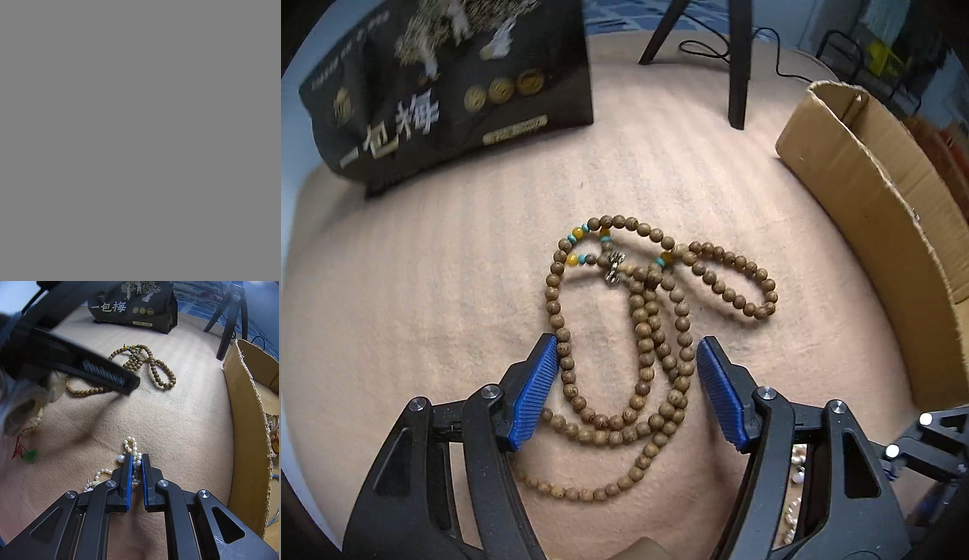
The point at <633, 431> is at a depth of ten centimetres.
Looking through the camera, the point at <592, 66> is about twenty-one centimetres away.
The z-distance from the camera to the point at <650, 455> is nine centimetres.
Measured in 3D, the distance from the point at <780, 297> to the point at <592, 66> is twenty-six centimetres.
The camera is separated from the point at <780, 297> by twelve centimetres.
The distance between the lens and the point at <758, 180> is fifteen centimetres.
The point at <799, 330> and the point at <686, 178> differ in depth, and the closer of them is the point at <799, 330>.
